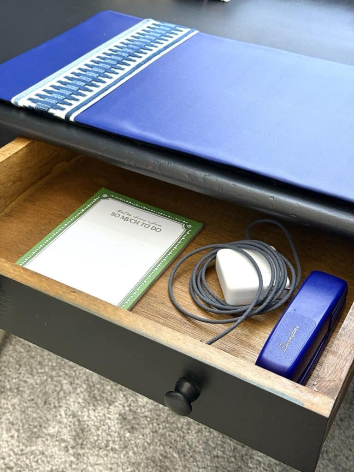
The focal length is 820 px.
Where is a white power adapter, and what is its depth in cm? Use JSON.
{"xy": [242, 276], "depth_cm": 72.7}
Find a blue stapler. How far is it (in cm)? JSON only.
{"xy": [305, 328], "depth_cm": 65.8}
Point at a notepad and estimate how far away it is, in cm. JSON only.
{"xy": [111, 247], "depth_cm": 79.0}
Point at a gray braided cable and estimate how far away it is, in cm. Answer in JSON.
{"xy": [259, 299], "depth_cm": 71.9}
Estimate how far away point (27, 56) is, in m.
0.89
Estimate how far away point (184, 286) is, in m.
0.76
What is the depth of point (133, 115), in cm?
78.0
